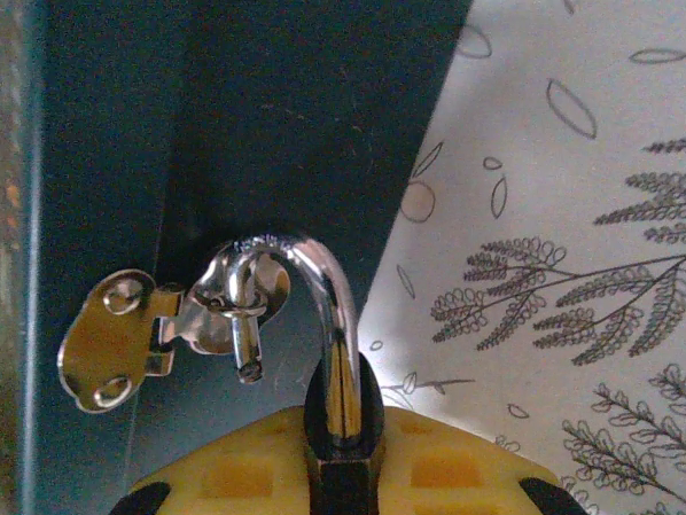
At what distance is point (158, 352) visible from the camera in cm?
7.1

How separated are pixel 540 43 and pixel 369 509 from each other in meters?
0.085

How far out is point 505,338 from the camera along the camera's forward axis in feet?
0.299

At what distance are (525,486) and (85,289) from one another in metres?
0.066

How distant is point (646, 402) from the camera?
76 mm

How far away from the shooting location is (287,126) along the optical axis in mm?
72

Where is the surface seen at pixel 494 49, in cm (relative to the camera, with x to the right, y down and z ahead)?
(2.9, -4.0, 8.6)

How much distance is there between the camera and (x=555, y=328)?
85 mm

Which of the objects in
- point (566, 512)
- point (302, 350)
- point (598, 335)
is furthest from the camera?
point (302, 350)

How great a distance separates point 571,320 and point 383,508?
0.159 ft

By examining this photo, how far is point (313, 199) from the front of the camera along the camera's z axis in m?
0.085

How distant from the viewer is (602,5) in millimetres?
74

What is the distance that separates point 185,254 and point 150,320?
11mm

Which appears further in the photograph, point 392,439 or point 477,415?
point 477,415

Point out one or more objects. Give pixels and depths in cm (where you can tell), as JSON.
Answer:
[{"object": "blue starry-night box", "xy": [256, 114]}, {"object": "padlock", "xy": [337, 343], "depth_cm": 7.3}, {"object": "metal hasp", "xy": [118, 343], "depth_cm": 6.6}]

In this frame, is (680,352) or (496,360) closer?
(680,352)

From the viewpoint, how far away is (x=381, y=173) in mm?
95

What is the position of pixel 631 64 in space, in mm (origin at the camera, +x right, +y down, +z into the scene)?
(47, -31, 73)
